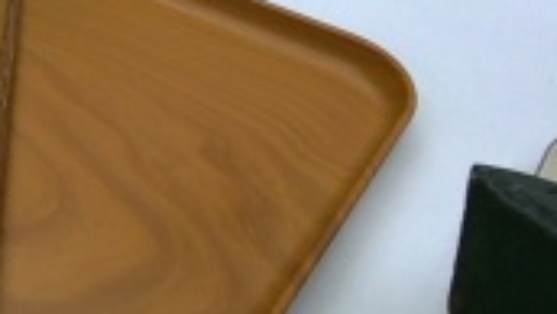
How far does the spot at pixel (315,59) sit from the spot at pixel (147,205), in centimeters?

10.0cm

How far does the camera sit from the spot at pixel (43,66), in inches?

9.8in

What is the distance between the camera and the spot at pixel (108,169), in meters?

0.218m

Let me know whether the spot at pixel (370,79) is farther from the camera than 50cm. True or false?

false

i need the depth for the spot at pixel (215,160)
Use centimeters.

22.9cm

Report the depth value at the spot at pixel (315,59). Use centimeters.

27.8cm

